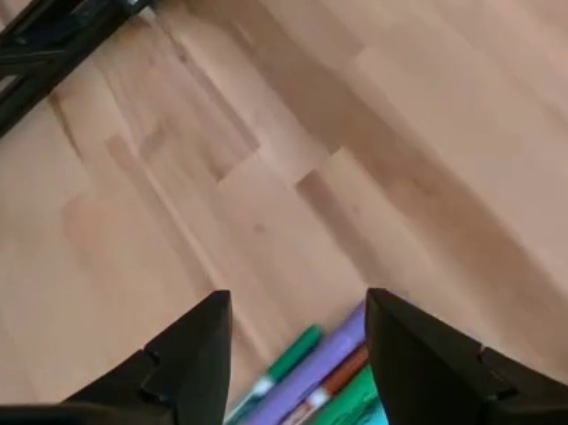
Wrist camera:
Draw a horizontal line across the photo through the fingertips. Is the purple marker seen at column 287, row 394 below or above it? below
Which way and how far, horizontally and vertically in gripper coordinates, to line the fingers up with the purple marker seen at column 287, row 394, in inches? 0.3 right and 5.7 down
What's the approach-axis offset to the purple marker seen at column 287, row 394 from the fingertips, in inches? 5.5
